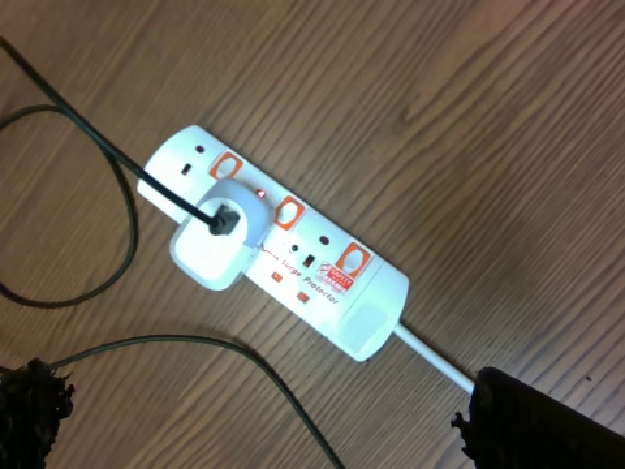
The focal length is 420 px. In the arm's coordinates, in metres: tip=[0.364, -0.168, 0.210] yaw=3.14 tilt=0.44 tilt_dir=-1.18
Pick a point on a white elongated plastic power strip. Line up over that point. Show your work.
White elongated plastic power strip: pixel (326, 275)
Spot straight below the gripper: (321, 278)
Error right in the picture ≈ 0.003 m
Error up in the picture ≈ 0.002 m
Picture right, in the arm's axes = (cos(yaw), sin(yaw)) = (cos(3.14), sin(3.14)) = (-1.000, 0.002)
Picture up, in the arm's axes = (-sin(yaw), cos(yaw)) = (-0.002, -1.000)
Move = error right × picture right + error up × picture up = 0.003 × (-1.000, 0.002) + 0.002 × (-0.002, -1.000) = (-0.003, -0.002) m
Goal = tip + move = (0.364, -0.168) + (-0.003, -0.002) = (0.361, -0.170) m
Length of the move = √((-0.003)² + (-0.002)²) = 0.004 m
Lined up before moving (within 0.02 m)? 0.004 < 0.02, so yes
